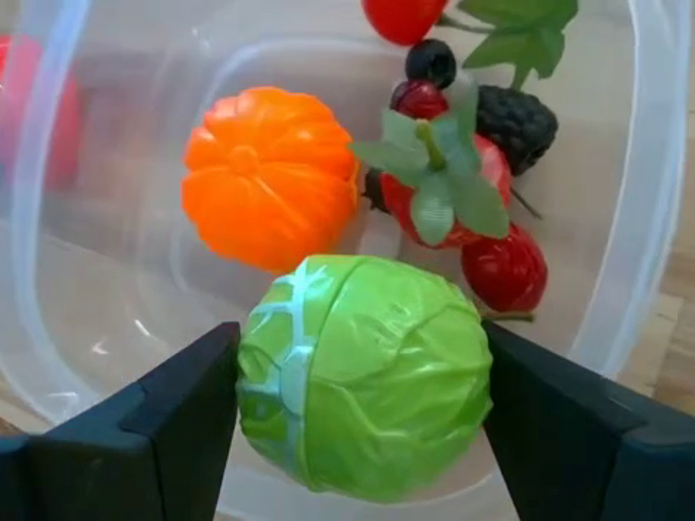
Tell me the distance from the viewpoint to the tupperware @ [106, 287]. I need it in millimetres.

About 197mm.

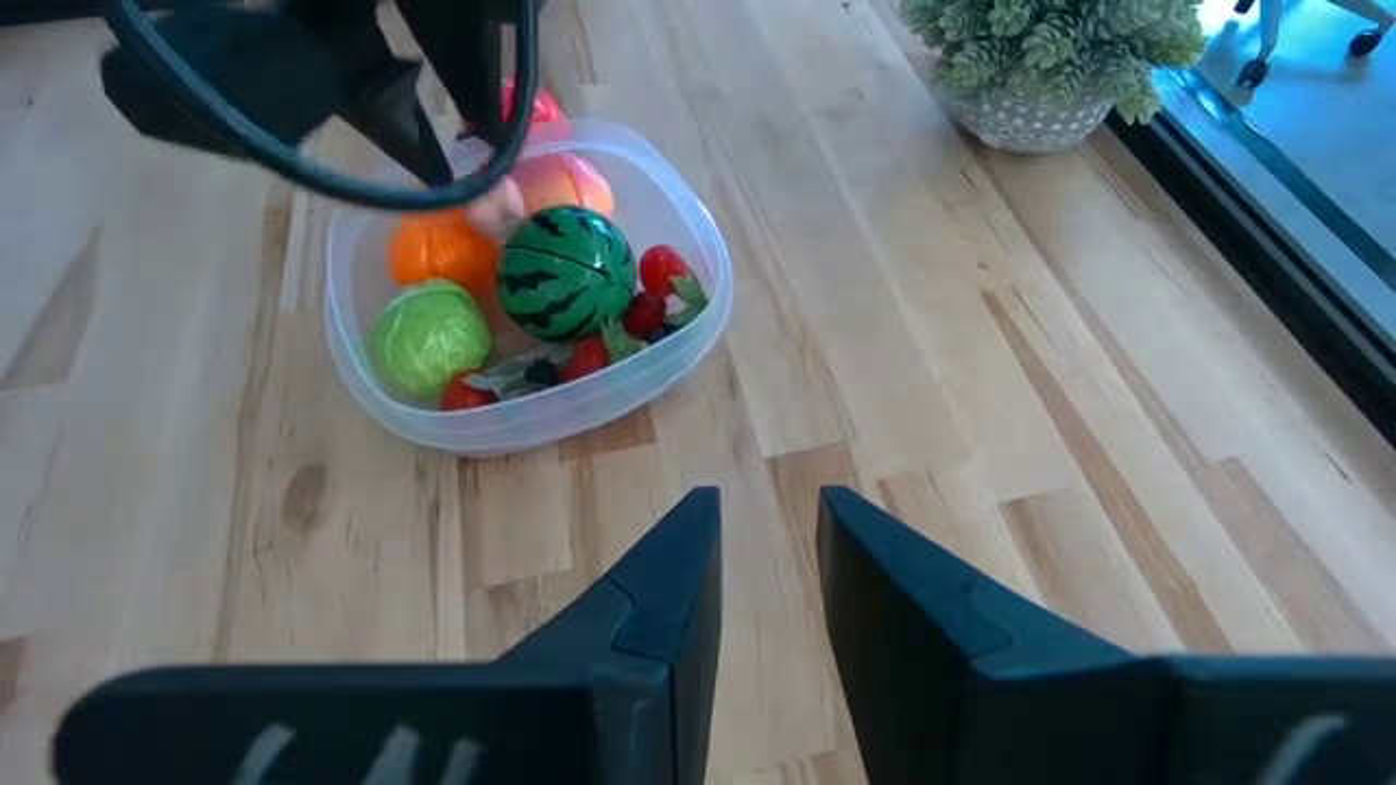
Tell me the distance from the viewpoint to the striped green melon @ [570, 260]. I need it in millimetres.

About 288mm.

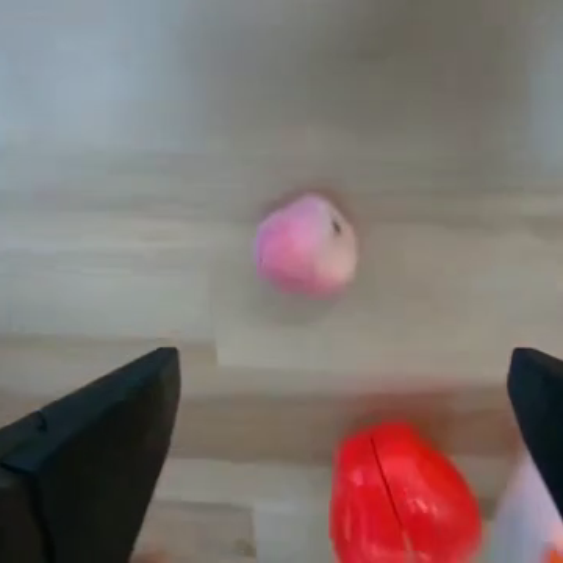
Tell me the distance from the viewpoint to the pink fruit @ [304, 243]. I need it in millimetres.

About 158mm.

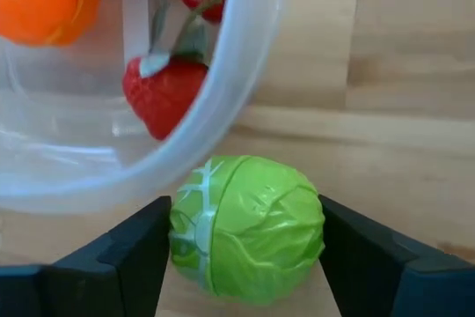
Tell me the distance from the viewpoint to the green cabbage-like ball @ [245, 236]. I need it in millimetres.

About 78mm.

